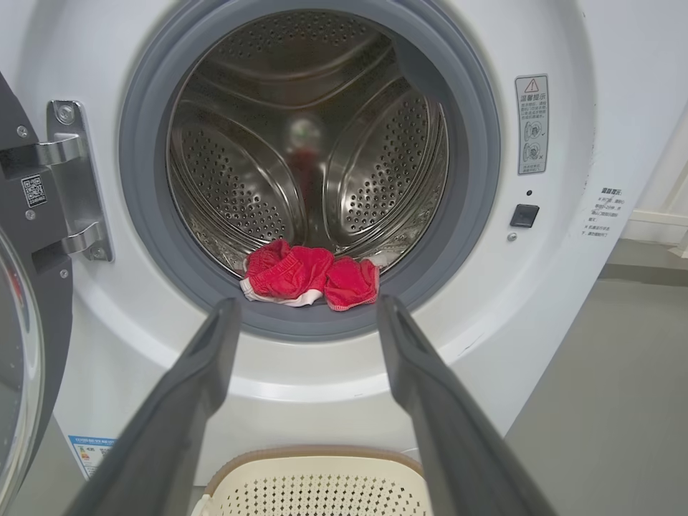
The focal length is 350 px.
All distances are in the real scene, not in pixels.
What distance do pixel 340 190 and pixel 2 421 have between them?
0.586 metres

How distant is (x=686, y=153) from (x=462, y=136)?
1.613 meters

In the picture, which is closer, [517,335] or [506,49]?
[506,49]

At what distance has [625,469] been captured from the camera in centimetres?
67.0

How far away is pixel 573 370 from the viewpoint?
2.999 ft

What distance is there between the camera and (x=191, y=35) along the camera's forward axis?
251 mm

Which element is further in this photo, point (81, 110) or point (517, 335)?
point (517, 335)

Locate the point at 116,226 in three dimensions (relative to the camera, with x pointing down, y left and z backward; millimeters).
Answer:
(-29, 215, -309)

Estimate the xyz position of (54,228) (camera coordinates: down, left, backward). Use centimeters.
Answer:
(-2.3, 22.8, -25.1)

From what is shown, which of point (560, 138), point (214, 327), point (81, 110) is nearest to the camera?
point (214, 327)

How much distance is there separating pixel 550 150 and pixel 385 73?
1.105 ft

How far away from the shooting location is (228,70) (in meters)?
0.563

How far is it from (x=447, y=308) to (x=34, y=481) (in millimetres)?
650

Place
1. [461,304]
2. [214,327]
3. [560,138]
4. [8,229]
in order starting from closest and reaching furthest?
[214,327] < [8,229] < [560,138] < [461,304]

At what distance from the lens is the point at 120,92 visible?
0.863ft

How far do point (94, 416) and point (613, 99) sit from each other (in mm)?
624

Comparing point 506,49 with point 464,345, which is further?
point 464,345

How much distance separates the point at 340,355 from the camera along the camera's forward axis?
0.414 meters

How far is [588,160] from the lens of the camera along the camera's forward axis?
1.064 feet

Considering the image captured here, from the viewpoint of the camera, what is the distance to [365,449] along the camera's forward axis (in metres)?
0.464

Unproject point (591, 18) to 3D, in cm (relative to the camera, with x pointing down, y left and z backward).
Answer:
(-17.4, -17.9, -27.2)

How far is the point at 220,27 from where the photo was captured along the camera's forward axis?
9.99 inches

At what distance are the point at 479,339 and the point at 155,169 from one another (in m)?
0.378
